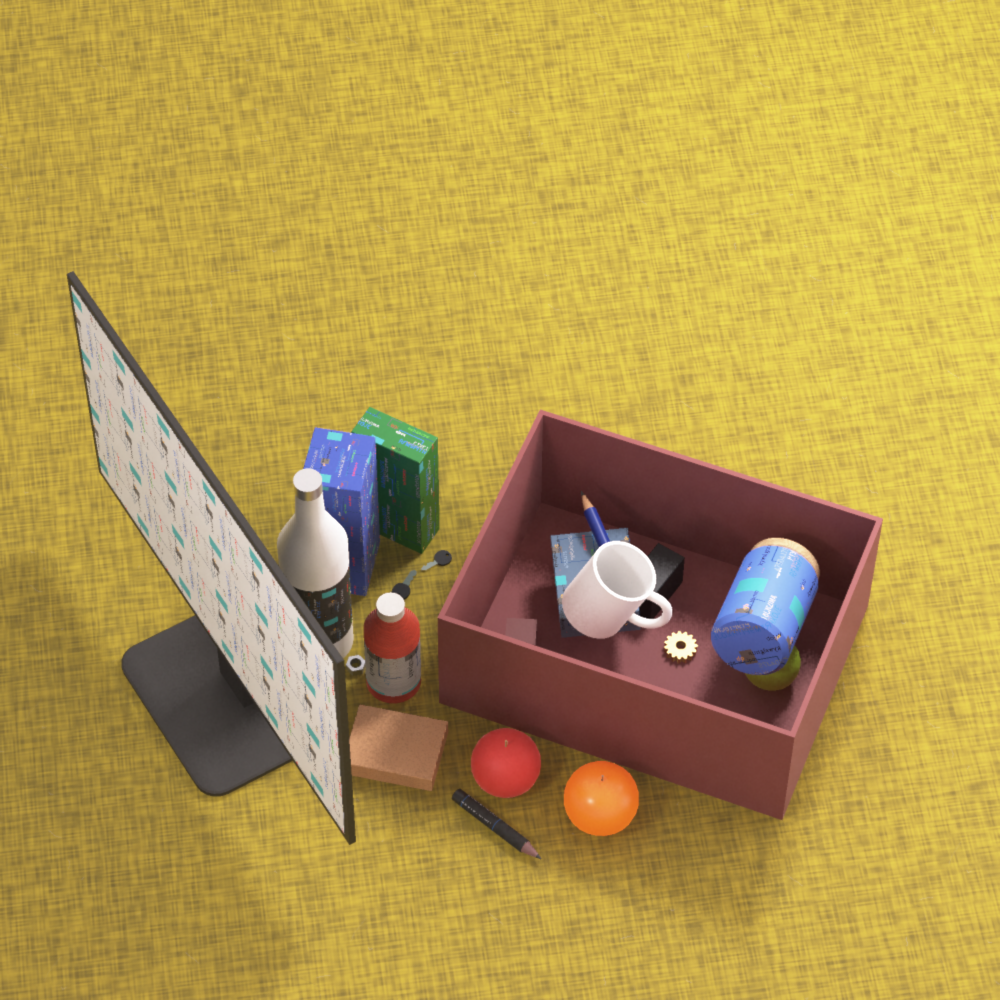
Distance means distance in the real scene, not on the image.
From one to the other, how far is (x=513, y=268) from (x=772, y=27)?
1.726 feet

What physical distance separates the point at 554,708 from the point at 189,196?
90.7 centimetres

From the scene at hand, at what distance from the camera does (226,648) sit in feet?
11.342

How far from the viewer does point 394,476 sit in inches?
141.43

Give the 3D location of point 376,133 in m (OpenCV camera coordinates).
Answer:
(-0.155, -0.461, 4.064)

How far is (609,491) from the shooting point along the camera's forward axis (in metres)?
3.658

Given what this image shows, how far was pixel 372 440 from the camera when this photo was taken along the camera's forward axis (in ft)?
11.583

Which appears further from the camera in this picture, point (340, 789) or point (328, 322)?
point (328, 322)

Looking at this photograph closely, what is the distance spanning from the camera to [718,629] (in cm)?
347.0

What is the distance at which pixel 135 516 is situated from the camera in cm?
356.8

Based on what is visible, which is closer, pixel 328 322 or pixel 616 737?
pixel 616 737

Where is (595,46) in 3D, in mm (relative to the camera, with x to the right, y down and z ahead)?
(123, -583, 4153)

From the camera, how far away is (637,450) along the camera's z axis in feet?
11.734

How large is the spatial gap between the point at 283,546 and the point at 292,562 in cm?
2.0

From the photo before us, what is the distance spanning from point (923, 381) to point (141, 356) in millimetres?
931

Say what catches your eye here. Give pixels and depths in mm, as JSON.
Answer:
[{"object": "key", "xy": [439, 560], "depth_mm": 3679}, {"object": "monitor", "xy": [248, 620], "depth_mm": 3312}]

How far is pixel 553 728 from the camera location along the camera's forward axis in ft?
11.549

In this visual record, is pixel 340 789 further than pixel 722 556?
No
